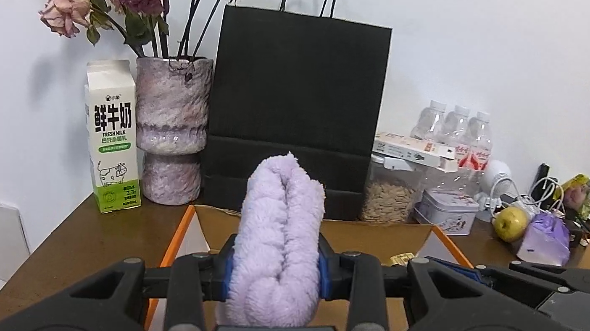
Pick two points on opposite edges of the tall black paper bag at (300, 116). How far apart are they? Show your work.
True size ~ 24.9 cm
Endpoints: (209, 102), (375, 128)
Size in pixels = sqrt((375 - 209)**2 + (128 - 102)**2) = 168 px
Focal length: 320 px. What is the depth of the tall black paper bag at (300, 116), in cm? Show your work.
Distance from the camera = focal length * true size / size in pixels = 320 * 24.9 / 168 = 47.4 cm
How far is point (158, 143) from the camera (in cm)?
44.4
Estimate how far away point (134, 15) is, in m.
0.387
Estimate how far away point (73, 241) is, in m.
0.358
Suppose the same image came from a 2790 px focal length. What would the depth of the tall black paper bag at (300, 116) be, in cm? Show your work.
Distance from the camera = focal length * true size / size in pixels = 2790 * 24.9 / 168 = 413.5 cm
